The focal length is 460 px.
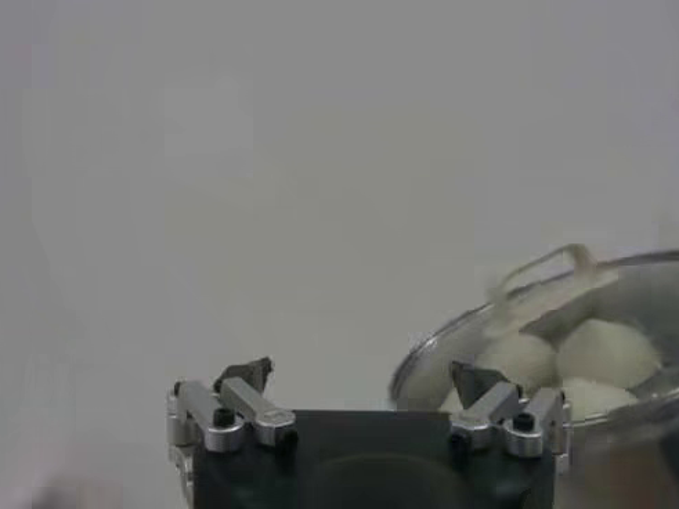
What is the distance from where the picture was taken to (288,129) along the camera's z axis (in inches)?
26.09

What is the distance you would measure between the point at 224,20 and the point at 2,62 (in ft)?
1.036

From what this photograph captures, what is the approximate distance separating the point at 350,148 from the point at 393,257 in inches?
6.71

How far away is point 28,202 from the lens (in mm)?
635

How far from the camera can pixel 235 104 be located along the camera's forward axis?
660 millimetres

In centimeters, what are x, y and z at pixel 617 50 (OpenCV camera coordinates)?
(40.7, -29.8, 66.5)

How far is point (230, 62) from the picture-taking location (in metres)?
0.662

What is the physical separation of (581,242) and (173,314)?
0.598 metres

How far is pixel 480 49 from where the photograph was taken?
0.651m

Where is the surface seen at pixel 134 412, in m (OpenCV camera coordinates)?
(-0.286, 0.221, 0.631)

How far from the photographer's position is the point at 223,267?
647 millimetres

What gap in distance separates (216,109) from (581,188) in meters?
0.538

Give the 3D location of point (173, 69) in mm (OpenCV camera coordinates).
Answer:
(-238, -264, 656)

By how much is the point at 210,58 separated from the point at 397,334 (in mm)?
479

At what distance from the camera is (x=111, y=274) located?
638 millimetres

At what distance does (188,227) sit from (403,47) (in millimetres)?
405

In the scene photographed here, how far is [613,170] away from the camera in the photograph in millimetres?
659

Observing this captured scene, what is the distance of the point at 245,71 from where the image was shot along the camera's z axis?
66.3cm
